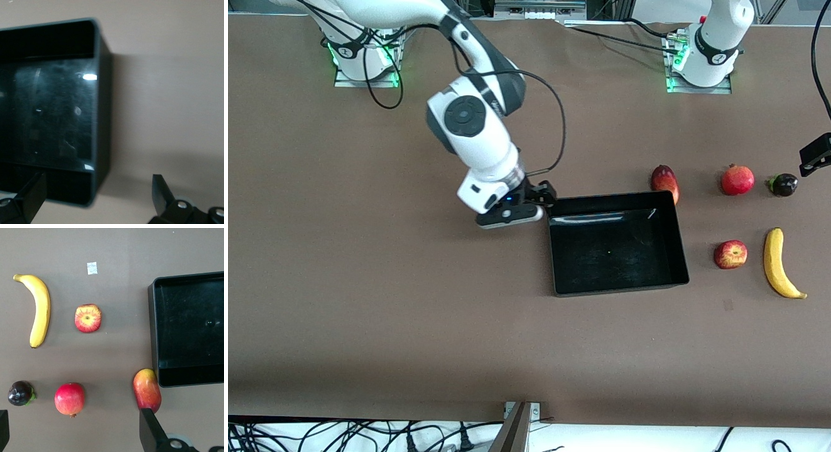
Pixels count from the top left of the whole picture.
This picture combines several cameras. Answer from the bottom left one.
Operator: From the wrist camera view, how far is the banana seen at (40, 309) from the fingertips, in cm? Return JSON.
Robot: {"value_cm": 41.0}
